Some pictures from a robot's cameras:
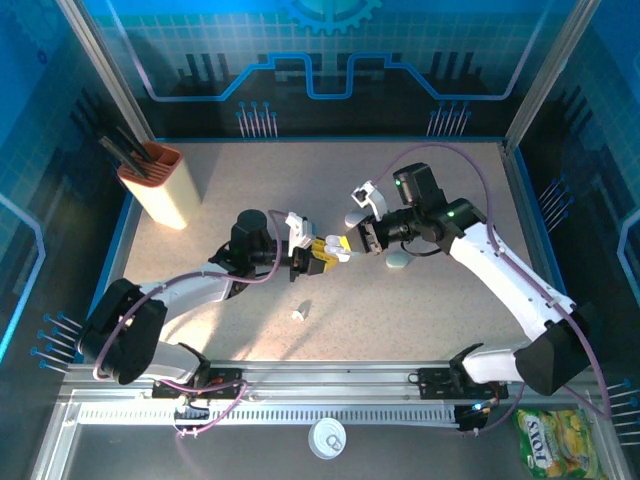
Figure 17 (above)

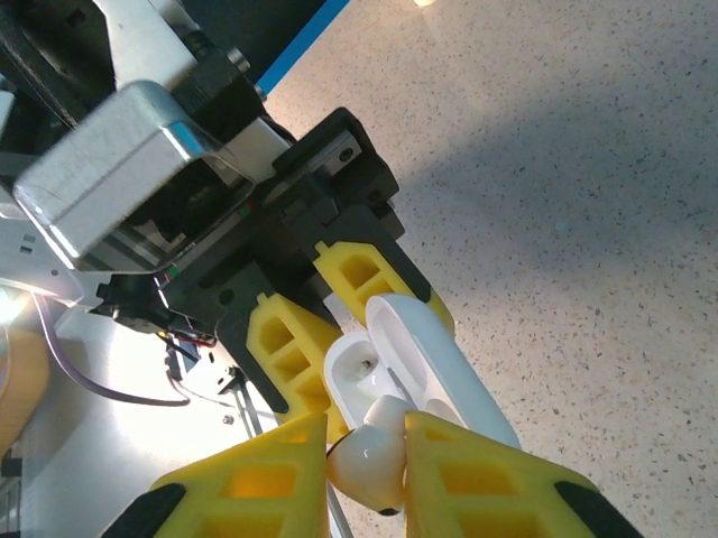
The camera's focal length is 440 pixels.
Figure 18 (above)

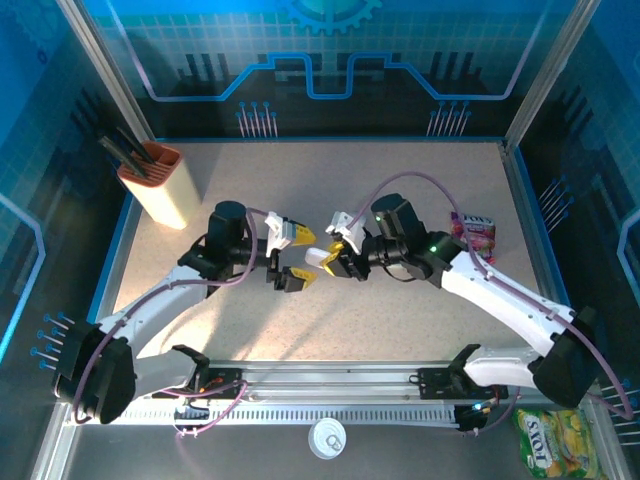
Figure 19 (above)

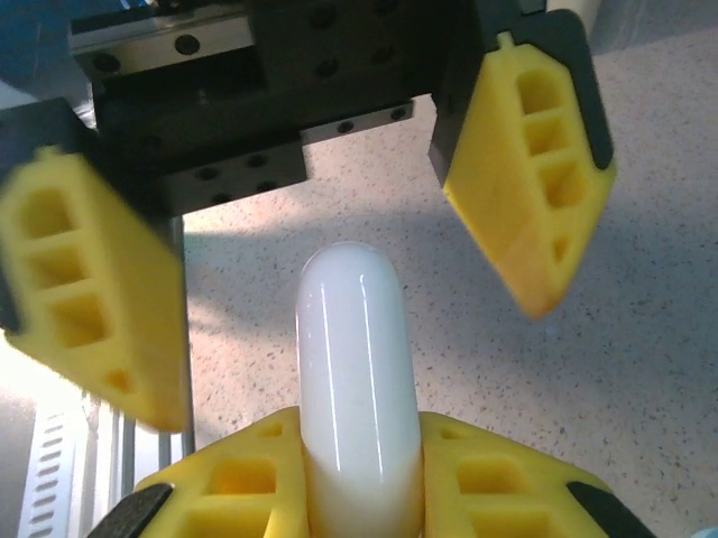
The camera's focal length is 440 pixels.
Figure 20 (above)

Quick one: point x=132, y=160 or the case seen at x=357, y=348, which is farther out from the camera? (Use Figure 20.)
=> point x=132, y=160
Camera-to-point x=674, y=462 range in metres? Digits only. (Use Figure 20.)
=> 0.27
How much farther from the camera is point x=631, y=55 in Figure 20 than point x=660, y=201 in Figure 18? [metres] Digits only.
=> 0.17
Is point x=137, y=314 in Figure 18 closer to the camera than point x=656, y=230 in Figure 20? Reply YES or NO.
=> NO.
